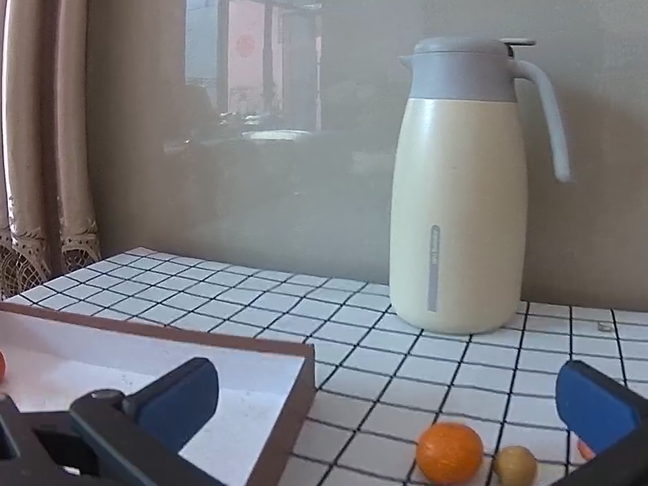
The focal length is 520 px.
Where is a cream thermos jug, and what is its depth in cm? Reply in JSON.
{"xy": [458, 205], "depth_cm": 45.1}
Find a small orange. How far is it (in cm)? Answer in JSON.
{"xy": [450, 449], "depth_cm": 27.5}
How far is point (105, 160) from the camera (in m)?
0.753
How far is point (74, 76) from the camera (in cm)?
65.3
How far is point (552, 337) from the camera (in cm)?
47.5
